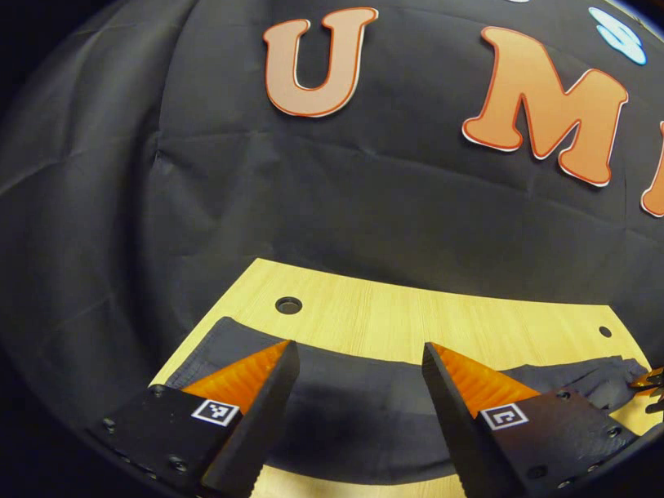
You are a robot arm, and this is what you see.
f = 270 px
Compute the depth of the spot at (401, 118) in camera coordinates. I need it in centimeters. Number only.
42.6
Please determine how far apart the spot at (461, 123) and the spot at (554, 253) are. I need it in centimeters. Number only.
43.1
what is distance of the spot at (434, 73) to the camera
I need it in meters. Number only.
0.347
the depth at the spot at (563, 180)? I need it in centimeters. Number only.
36.8
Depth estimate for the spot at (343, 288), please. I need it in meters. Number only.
0.617
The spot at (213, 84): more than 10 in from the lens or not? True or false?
True
